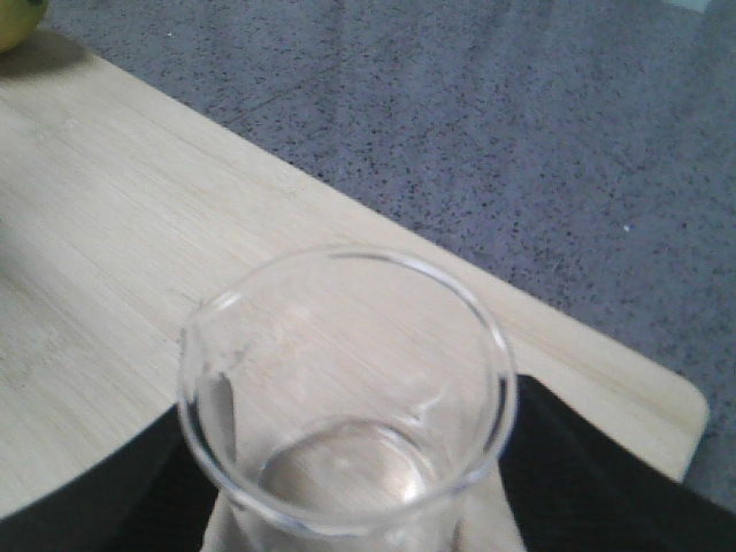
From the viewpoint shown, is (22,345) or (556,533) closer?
(556,533)

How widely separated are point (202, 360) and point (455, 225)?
12.9cm

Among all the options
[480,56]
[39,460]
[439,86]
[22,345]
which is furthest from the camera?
[480,56]

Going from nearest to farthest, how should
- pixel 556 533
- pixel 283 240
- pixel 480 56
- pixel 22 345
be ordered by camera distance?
1. pixel 556 533
2. pixel 22 345
3. pixel 283 240
4. pixel 480 56

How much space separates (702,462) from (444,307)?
0.288 feet

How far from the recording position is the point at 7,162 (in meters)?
0.211

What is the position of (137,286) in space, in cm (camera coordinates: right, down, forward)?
(-7.1, 0.7, 17.2)

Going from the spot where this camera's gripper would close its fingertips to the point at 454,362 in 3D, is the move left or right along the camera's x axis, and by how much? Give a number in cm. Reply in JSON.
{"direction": "right", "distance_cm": 1.9}

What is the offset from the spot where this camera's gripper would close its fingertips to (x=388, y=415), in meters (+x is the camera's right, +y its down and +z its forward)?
(0.003, 0.006, 0.024)

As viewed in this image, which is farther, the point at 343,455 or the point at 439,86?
the point at 439,86

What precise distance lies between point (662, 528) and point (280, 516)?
2.07 inches

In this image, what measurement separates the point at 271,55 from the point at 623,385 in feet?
0.836

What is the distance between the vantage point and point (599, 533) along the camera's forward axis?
2.90 inches

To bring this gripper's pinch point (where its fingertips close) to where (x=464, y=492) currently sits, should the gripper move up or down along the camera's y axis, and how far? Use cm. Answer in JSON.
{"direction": "down", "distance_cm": 2.1}

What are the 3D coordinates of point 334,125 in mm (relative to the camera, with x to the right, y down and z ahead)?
(-18, -66, 270)

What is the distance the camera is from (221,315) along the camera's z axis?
13.2 cm

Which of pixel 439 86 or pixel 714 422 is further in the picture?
pixel 439 86

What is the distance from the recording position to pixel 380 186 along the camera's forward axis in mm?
239

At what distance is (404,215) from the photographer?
227mm

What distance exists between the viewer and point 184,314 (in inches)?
6.51

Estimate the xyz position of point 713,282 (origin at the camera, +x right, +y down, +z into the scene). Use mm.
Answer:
(124, 7, 207)

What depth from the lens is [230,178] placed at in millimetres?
210

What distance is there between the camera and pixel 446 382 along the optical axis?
138 mm

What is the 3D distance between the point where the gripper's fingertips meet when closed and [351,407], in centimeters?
2.6

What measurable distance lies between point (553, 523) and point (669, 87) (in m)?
0.290

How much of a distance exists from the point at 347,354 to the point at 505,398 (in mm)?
51

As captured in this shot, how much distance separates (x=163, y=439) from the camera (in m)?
0.087
